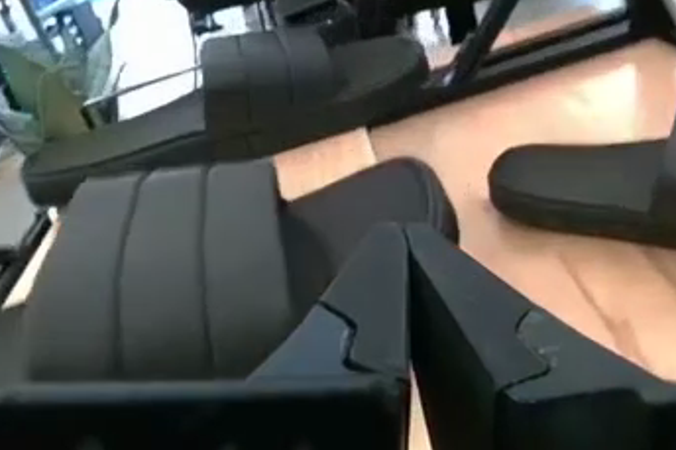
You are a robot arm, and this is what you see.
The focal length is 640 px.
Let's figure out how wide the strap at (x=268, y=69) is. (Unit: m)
0.074 m
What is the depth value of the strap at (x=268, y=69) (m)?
0.354 m
